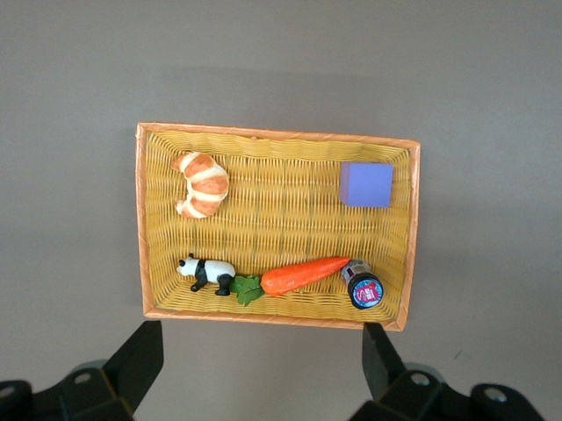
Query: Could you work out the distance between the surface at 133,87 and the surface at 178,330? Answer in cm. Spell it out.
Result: forty centimetres
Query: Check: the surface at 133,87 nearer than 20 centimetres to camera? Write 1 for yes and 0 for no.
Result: 0
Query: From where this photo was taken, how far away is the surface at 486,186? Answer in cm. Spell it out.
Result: fifty-four centimetres
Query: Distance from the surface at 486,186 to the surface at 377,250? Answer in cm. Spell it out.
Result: twenty-one centimetres
